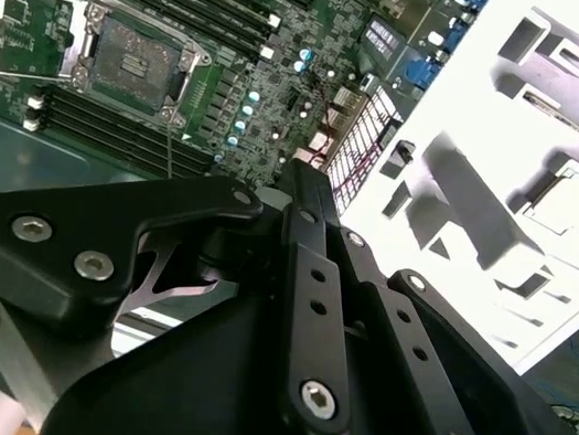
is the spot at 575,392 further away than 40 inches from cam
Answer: Yes
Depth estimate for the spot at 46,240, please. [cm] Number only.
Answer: 7.2
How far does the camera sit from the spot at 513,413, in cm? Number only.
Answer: 8.8
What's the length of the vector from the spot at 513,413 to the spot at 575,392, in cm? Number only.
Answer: 221.3
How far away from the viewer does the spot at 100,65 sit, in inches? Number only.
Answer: 12.8
